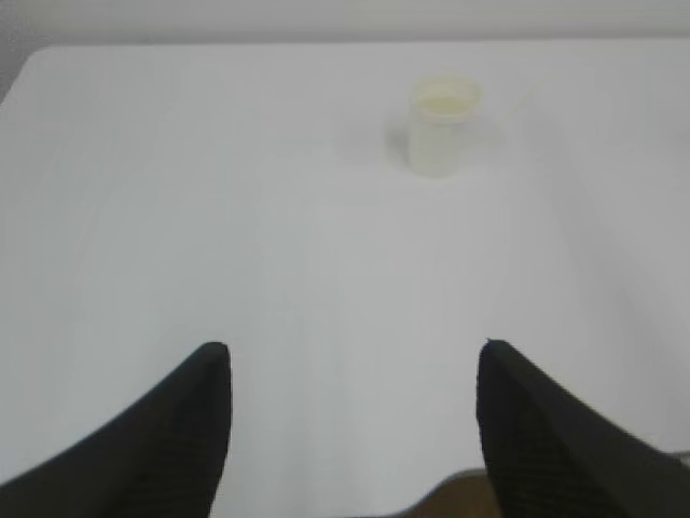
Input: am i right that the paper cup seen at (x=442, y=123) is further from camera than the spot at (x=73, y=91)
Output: no
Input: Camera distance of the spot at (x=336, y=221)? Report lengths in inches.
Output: The spot at (x=336, y=221) sits about 19.6 inches away.
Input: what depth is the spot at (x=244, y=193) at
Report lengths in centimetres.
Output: The depth is 51.9 centimetres.
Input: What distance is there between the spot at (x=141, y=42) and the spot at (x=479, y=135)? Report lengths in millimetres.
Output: They're about 474 millimetres apart.
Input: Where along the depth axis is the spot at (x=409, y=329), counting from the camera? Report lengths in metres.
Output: The spot at (x=409, y=329) sits about 0.423 metres away.
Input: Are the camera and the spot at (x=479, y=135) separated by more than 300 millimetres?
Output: yes
